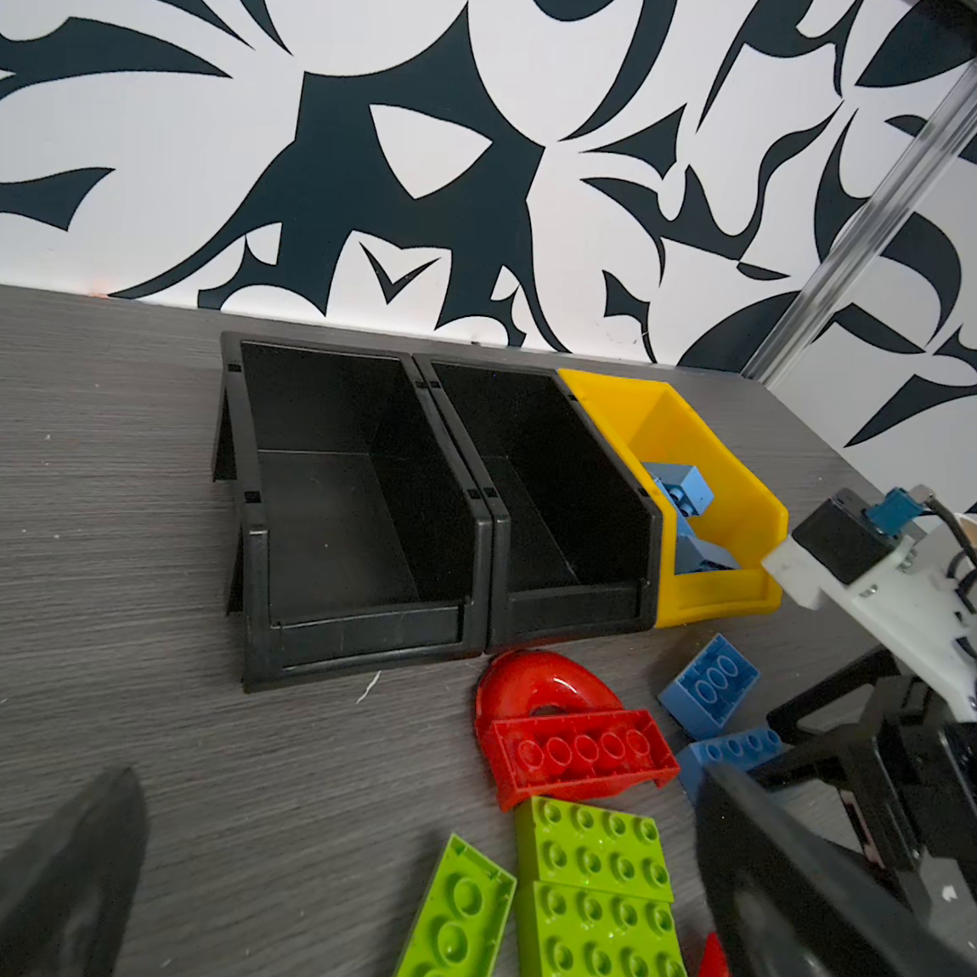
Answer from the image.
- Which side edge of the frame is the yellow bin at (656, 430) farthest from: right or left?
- left
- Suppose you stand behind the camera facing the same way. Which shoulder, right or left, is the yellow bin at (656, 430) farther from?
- left
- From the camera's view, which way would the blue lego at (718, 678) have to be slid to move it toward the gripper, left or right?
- left
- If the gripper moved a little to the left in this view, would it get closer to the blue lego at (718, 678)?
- no
